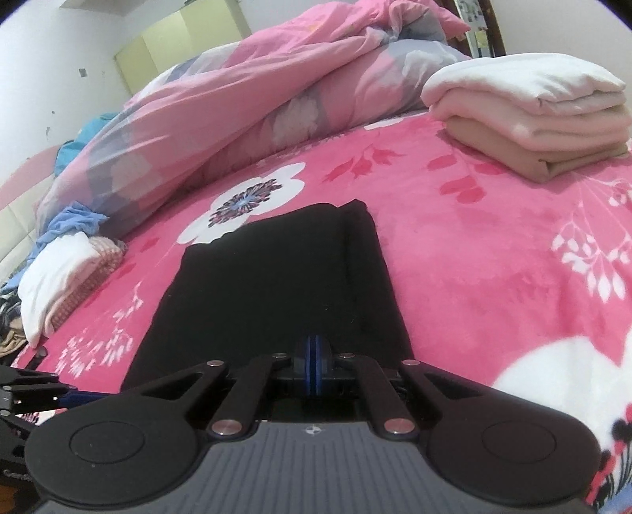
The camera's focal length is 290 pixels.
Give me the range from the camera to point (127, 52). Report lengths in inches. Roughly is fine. 60 inches
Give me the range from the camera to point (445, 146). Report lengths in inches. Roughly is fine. 16 inches
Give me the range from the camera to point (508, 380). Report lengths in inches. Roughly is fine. 5 inches
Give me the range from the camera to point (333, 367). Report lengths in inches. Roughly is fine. 4 inches
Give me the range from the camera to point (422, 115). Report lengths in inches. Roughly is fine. 23 inches
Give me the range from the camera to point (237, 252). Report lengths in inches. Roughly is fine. 12 inches
